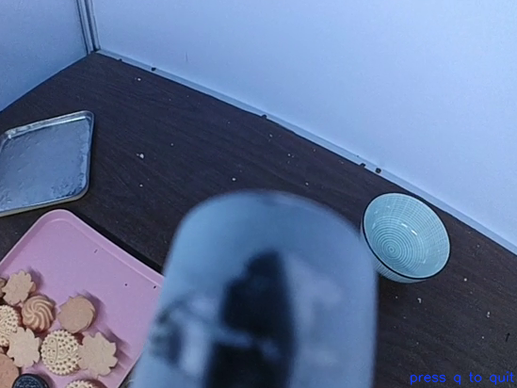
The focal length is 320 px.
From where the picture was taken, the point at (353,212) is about 40.6 cm away.
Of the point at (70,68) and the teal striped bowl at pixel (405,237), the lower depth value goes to the teal striped bowl at pixel (405,237).
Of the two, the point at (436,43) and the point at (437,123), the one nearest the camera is the point at (436,43).
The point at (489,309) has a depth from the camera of 32.5 cm.
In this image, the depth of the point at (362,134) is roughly 46.3 cm.
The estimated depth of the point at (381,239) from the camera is 35.4 cm.
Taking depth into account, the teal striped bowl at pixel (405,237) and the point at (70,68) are 70.2 cm apart.
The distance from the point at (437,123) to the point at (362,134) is 12.0 cm.
